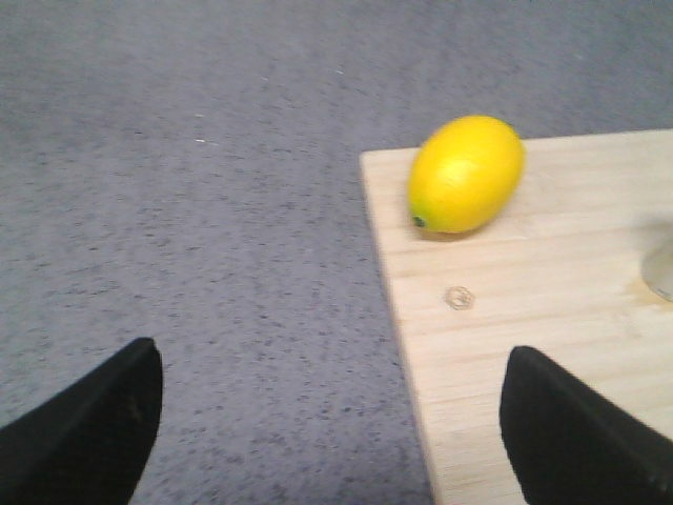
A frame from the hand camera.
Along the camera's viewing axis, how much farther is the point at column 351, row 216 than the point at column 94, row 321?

0.062 meters

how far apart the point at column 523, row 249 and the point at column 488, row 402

0.111 meters

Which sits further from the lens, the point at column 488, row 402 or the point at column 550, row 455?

the point at column 488, row 402

